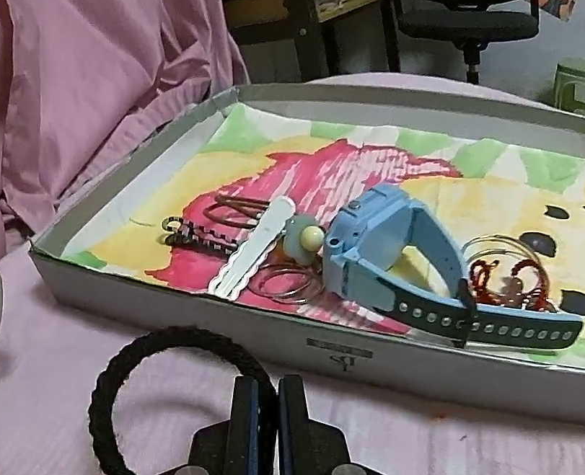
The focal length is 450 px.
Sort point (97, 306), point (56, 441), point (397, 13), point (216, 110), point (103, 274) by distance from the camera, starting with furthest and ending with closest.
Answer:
point (397, 13)
point (216, 110)
point (97, 306)
point (103, 274)
point (56, 441)

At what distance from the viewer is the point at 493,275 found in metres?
0.196

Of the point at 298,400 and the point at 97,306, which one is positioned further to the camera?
the point at 97,306

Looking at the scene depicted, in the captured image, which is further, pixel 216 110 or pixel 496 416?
pixel 216 110

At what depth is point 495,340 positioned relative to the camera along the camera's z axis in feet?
0.503

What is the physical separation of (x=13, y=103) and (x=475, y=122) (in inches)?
20.68

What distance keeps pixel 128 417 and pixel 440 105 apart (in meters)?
0.305

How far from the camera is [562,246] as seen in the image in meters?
0.209

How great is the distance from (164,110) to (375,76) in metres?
0.435

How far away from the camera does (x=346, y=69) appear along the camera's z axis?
2039mm

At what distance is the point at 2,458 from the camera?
126mm

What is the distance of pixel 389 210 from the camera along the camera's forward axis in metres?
0.183

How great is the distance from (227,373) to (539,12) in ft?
6.761

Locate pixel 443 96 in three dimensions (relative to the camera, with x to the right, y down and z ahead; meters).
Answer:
(0.120, -0.111, 0.323)

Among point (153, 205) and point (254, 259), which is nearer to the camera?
point (254, 259)

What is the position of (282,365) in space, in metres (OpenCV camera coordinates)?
(-0.004, 0.049, 0.167)

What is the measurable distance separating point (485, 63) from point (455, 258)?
6.464ft

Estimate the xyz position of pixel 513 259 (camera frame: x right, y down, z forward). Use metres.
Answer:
(0.112, 0.009, 0.203)

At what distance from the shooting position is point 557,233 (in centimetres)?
21.8

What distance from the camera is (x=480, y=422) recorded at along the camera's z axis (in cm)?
13.9

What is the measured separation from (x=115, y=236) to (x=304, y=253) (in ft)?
0.397

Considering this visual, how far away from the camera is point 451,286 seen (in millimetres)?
174

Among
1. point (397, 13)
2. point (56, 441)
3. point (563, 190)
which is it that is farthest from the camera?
point (397, 13)
